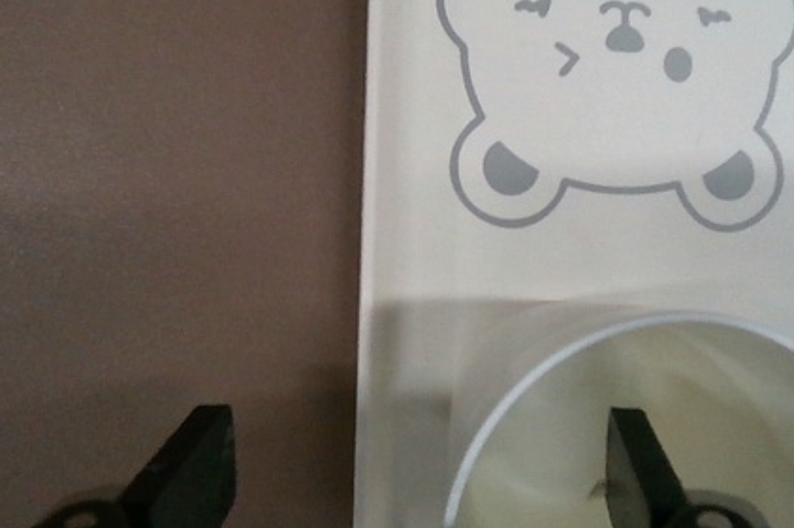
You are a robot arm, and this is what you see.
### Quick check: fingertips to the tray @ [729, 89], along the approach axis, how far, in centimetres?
4.9

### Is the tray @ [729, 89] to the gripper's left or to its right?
right

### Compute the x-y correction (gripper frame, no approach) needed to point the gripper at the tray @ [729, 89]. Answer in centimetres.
right: 8.5 and up: 8.4

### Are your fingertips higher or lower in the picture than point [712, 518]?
higher

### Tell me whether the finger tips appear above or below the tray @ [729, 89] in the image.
below

